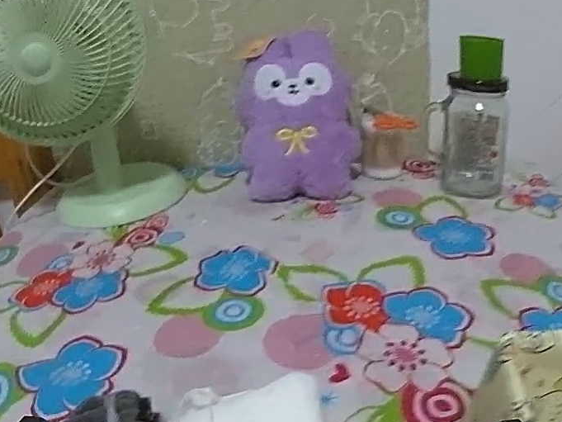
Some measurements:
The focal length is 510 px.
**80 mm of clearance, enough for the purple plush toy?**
Nope

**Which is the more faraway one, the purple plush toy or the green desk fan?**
The purple plush toy

